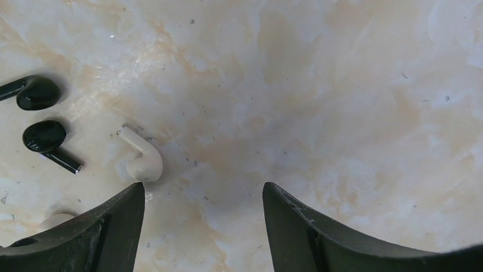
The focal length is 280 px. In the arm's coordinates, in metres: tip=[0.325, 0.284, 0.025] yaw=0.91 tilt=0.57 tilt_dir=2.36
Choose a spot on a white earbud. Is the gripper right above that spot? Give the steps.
White earbud: at (144, 168)
Spot straight below the gripper: (203, 182)
Gap right in the picture ≈ -0.032 m
Gap up in the picture ≈ 0.009 m
Picture right, in the arm's axes = (cos(yaw), sin(yaw)) = (cos(0.91), sin(0.91)) = (0.614, 0.790)
Picture up, in the arm's axes = (-sin(yaw), cos(yaw)) = (-0.790, 0.614)
Move = gap right × picture right + gap up × picture up = -0.032 × (0.614, 0.790) + 0.009 × (-0.790, 0.614) = (-0.027, -0.020) m
New position = tip + move = (0.325, 0.284) + (-0.027, -0.020) = (0.298, 0.264) m
Distance to move = √((-0.027)² + (-0.020)²) = 0.034 m
Lined up (within 0.02 m)? 0.034 ≥ 0.02, so no
